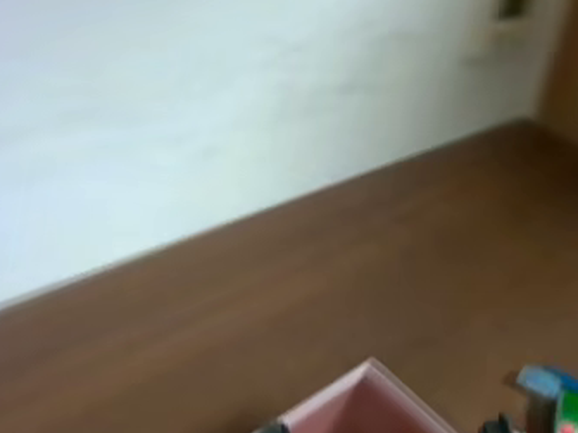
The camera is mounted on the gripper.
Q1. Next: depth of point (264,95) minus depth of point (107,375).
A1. 11.8 centimetres more distance.

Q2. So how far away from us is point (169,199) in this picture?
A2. The camera is 61.0 centimetres from point (169,199).

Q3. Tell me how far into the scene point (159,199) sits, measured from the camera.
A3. The depth is 60.3 centimetres.

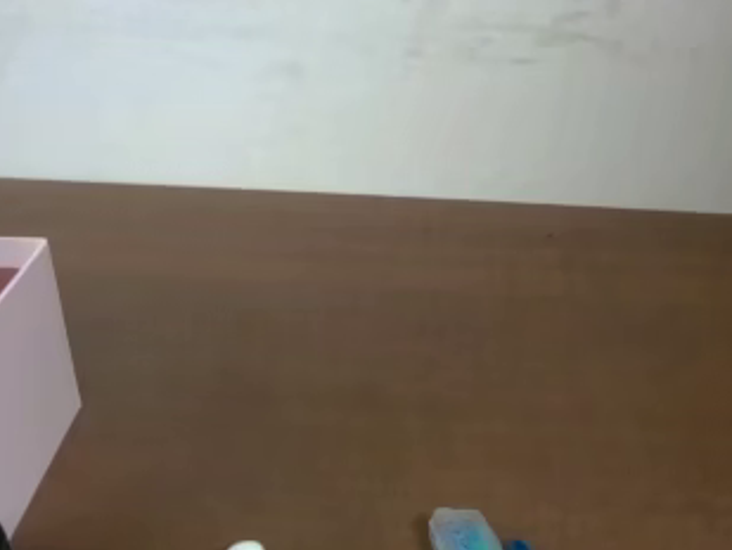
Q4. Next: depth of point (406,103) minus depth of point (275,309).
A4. 11.8 centimetres more distance.

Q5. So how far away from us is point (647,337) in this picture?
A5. The camera is 45.9 centimetres from point (647,337).

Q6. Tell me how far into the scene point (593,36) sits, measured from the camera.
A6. The depth is 56.1 centimetres.

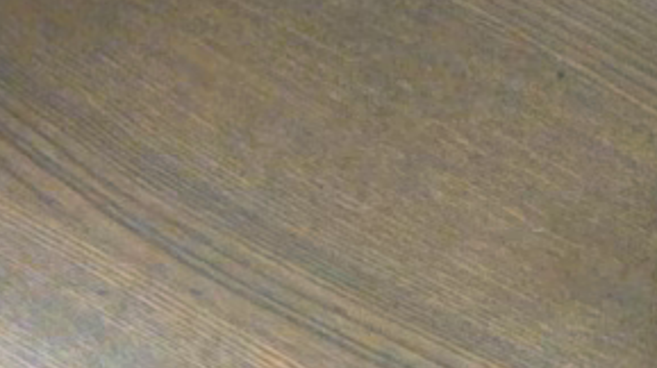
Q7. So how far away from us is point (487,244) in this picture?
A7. The camera is 32.6 centimetres from point (487,244).

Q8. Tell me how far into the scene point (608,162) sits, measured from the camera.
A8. The depth is 32.6 centimetres.

